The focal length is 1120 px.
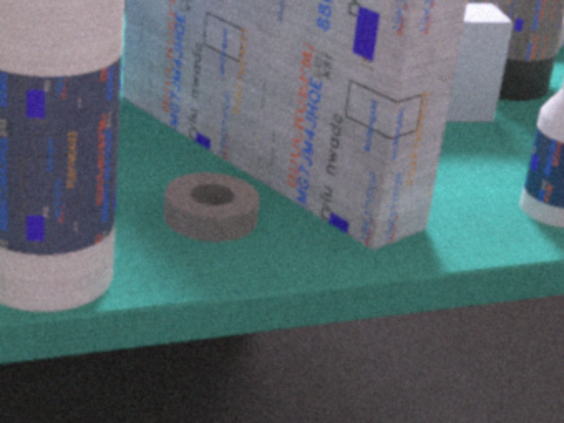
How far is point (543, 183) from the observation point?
0.836 metres

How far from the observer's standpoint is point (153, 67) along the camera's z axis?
3.025 ft

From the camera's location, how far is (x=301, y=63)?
2.586 ft

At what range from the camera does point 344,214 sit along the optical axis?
0.797m

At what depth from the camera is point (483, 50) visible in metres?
0.965

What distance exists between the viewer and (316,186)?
811 mm

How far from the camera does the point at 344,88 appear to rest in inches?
30.05

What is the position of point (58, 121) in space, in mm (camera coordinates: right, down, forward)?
(-125, -50, 618)

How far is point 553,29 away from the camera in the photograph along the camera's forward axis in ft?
3.367

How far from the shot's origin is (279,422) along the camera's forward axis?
2040 millimetres

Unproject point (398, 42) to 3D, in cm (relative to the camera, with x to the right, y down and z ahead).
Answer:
(7.4, -10.7, 71.6)

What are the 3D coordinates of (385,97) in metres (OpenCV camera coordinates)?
(0.067, -0.075, 0.737)
